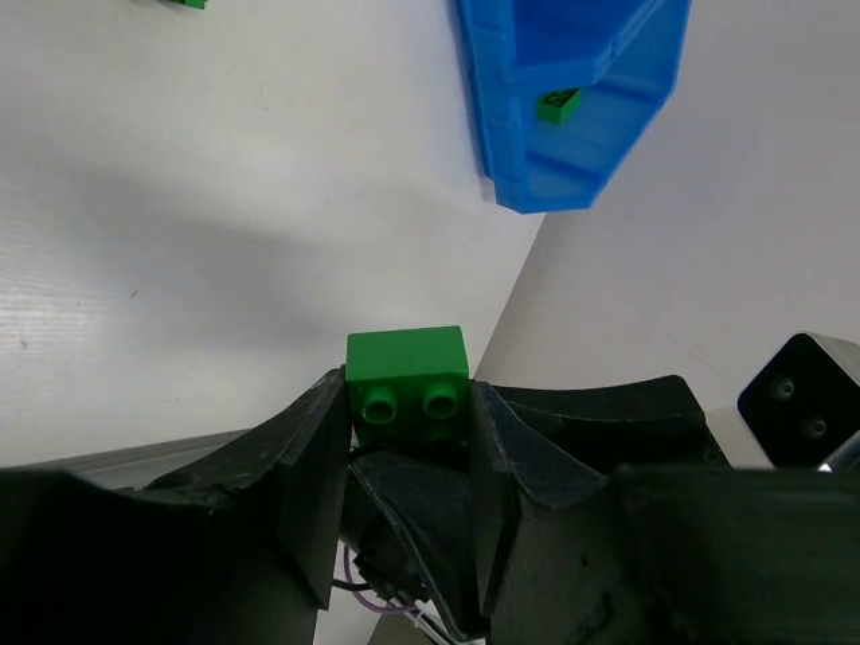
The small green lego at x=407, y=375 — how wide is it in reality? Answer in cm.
3.1 centimetres
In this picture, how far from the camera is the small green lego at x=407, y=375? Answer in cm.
13.3 centimetres
